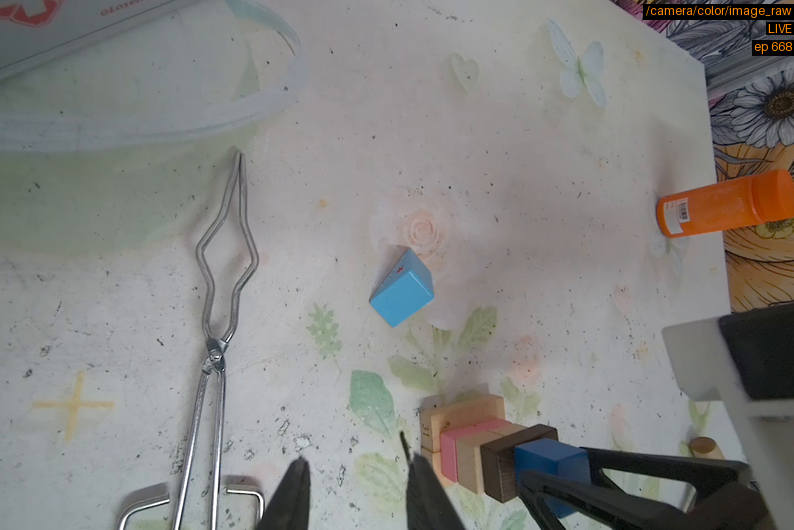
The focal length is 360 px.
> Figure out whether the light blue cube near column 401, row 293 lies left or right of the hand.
Relative to the gripper, the light blue cube near column 401, row 293 is on the right.
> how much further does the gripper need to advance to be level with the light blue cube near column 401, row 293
The forward offset of the light blue cube near column 401, row 293 from the gripper's fingertips along the approach axis is 6.5 inches.
